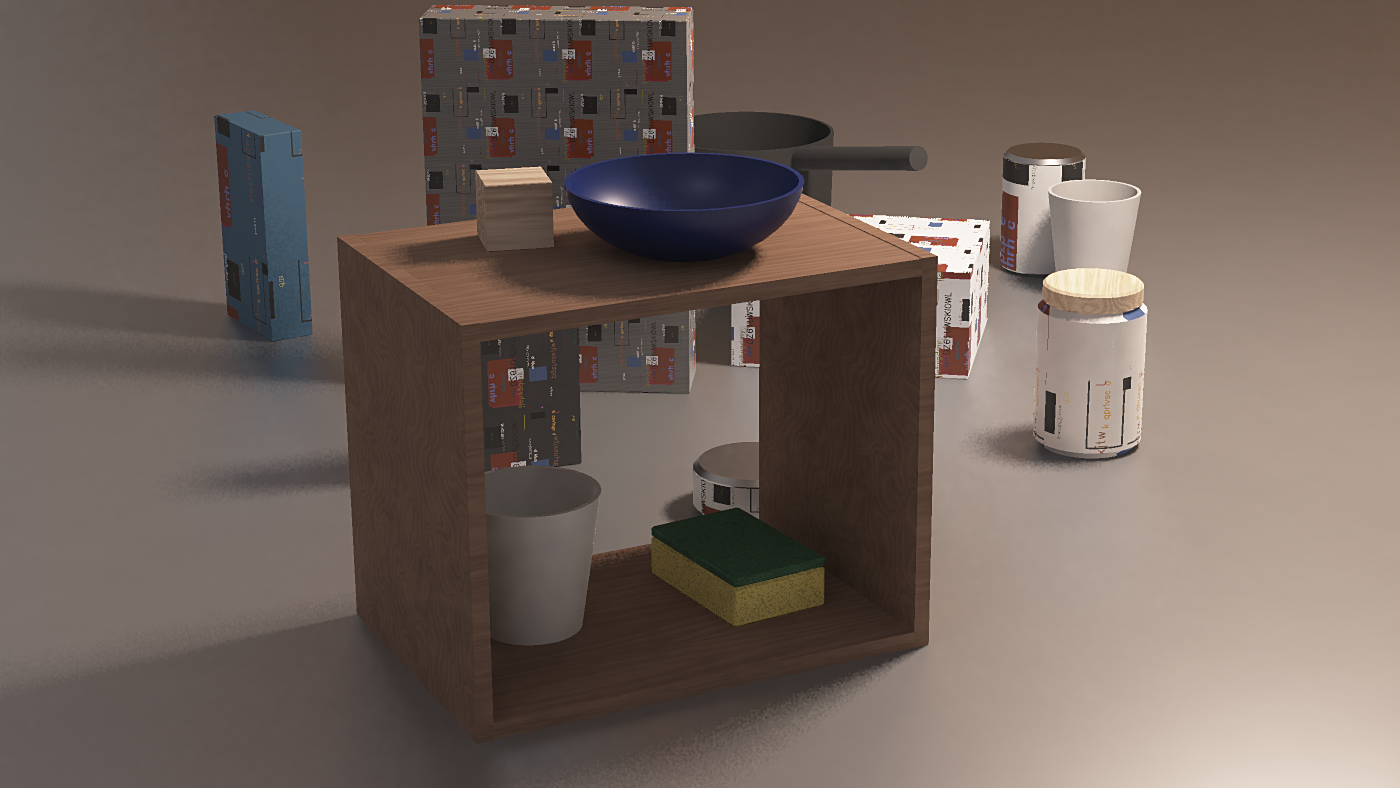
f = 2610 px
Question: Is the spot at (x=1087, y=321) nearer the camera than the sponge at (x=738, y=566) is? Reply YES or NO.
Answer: NO

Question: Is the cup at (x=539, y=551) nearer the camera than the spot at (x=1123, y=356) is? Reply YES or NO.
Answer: YES

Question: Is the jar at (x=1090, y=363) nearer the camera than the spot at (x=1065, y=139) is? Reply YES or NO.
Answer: YES

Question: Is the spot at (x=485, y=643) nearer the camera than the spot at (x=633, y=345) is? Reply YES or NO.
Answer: YES

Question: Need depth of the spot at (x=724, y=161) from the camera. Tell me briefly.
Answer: 5.2ft.

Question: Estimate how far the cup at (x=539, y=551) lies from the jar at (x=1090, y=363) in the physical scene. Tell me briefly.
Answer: 1.7ft or so.

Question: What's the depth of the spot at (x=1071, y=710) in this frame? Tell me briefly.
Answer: The spot at (x=1071, y=710) sits about 5.0ft away.

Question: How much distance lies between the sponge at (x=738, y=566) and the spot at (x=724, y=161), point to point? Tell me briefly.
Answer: They're about 0.8ft apart.

